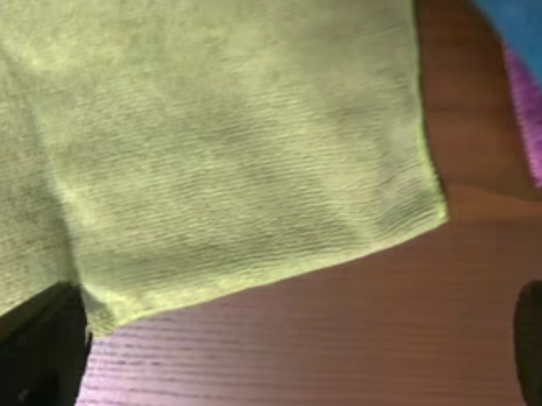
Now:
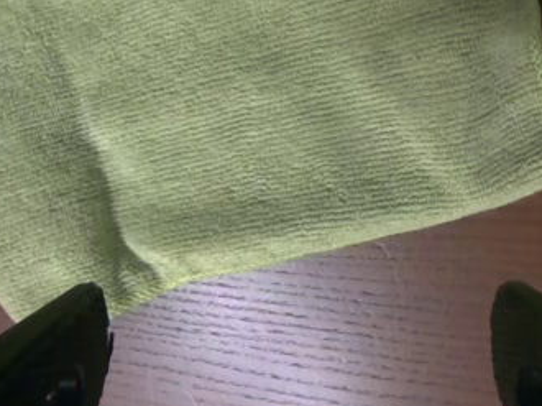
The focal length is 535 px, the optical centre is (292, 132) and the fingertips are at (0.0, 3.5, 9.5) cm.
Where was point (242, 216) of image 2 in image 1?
[196, 258]
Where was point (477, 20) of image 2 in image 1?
[385, 117]
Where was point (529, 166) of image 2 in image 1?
[413, 218]
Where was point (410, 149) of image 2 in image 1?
[332, 205]
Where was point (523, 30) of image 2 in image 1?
[411, 124]
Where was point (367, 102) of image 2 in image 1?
[300, 169]
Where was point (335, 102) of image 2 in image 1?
[276, 168]
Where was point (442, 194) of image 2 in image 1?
[355, 238]
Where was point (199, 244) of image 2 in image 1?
[158, 283]
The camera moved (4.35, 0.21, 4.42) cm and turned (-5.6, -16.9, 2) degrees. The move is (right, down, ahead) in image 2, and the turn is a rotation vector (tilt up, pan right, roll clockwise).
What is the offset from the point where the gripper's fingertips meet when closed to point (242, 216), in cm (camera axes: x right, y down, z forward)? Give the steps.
Match in image 1: (196, 258)
Lens distortion: small
With the camera's turn undone = (196, 258) rotated by (5.6, 16.9, -2) degrees = (359, 203)
Disparity in x = 359 - 242 = 117 px
Pixels from centre = 359 - 292 = 67 px
Depth = (focal length × move right - pixels from centre × move ahead) / disparity = (535 × 4.35 - 67 × 4.42) / 117 = (2327.25 - 296.14) / 117 = 2031.11 / 117 = 17.4 cm
Right of the camera = (x - centre x) × depth / focal length = (242 - 292) × 17.4 / 535 = -1.6 cm
Down from the camera = (y - centre y) × depth / focal length = (216 - 132) × 17.4 / 535 = 2.7 cm
From the fingertips = (right, down, depth) - fingertips = (-1.6, 2.7, 17.4) - (0.0, 3.5, 9.5) = (-1.6, -0.8, 7.9) cm
Between the fingers? no
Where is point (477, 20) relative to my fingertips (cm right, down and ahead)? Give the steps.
Match in image 1: (385, 117)
Lens distortion: small
With the camera's turn undone = (385, 117) rotated by (5.6, 16.9, -2) degrees = (562, 53)
Disparity in x = 562 - 477 = 85 px
Pixels from centre = 562 - 292 = 270 px
Depth = (focal length × move right - pixels from centre × move ahead) / disparity = (535 × 4.35 - 270 × 4.42) / 85 = (2327.25 - 1193.4) / 85 = 1133.85 / 85 = 13.3 cm
Right of the camera = (x - centre x) × depth / focal length = (477 - 292) × 13.3 / 535 = 4.6 cm
Down from the camera = (y - centre y) × depth / focal length = (20 - 132) × 13.3 / 535 = -2.8 cm
From the fingertips = (right, down, depth) - fingertips = (4.6, -2.8, 13.3) - (0.0, 3.5, 9.5) = (4.6, -6.3, 3.8) cm
Between the fingers? no
